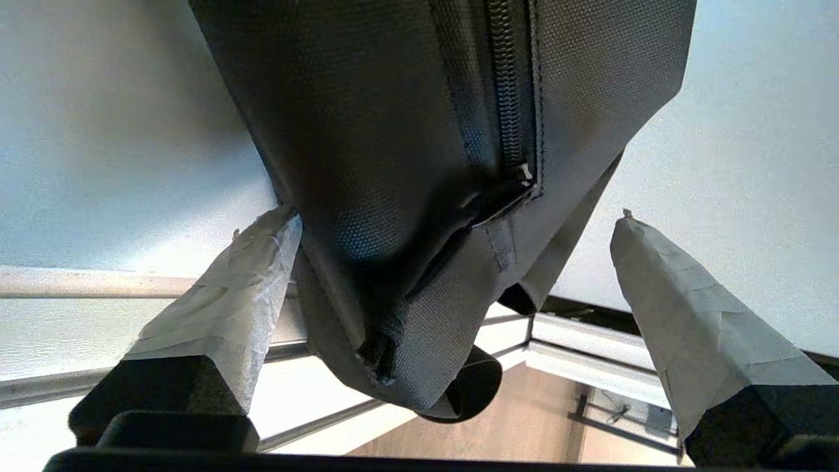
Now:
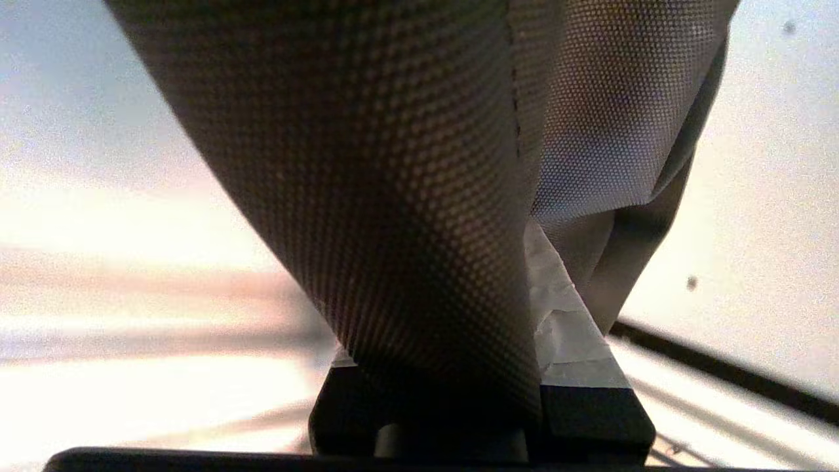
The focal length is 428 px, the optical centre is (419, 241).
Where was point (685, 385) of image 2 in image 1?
[630, 346]
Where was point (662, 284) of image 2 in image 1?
[598, 261]
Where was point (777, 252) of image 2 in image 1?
[685, 221]
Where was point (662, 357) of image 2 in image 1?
[607, 325]
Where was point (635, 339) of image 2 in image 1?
[582, 313]
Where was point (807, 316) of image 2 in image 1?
[716, 270]
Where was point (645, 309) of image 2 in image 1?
[587, 286]
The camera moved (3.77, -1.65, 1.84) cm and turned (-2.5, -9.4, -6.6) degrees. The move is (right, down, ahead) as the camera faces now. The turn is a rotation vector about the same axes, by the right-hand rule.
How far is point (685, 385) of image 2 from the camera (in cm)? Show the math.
In image 1: (630, 346)
Lens distortion: small
Corrected for the turn = (630, 346) rotated by (2.5, 9.4, 6.6) degrees = (708, 366)
Shift in x = 708 - 685 = 23 px
Pixels from centre = 708 - 419 = 289 px
Depth = (focal length · move right - pixels from centre · move ahead) / shift = (428 · 3.77 - 289 · 1.84) / 23 = (1613.56 - 531.76) / 23 = 1081.8 / 23 = 47.0 cm
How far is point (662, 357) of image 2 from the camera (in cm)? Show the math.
In image 1: (607, 325)
Lens distortion: small
Corrected for the turn = (607, 325) rotated by (2.5, 9.4, 6.6) degrees = (684, 339)
Shift in x = 684 - 662 = 22 px
Pixels from centre = 684 - 419 = 265 px
Depth = (focal length · move right - pixels from centre · move ahead) / shift = (428 · 3.77 - 265 · 1.84) / 22 = (1613.56 - 487.6) / 22 = 1125.96 / 22 = 51.2 cm
